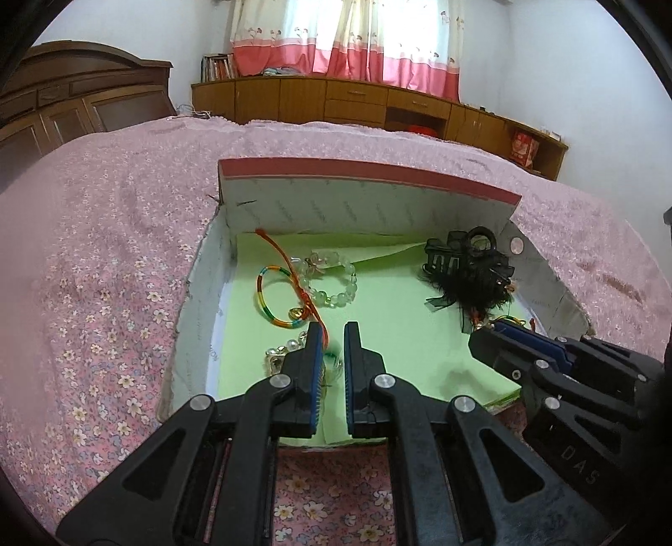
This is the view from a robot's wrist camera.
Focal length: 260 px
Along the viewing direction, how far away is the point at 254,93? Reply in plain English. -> Depth: 65.3 inches.
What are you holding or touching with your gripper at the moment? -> I can't see anything clearly held between my jaws, though they are reaching over the open box and its contents.
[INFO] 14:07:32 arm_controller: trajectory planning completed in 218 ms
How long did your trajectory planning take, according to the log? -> 218 ms
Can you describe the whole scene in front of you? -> I see an open shallow box lined with light green paper, resting on a bed with a pink floral cover. Inside it are some bracelets, a red cord and a black hair accessory. Behind the bed are a wooden headboard, a row of low wooden cabinets and a window with pink and white curtains.
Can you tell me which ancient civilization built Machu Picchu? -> Machu Picchu was built by the Inca in the 15th century.
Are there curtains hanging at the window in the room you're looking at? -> Yes, there are.
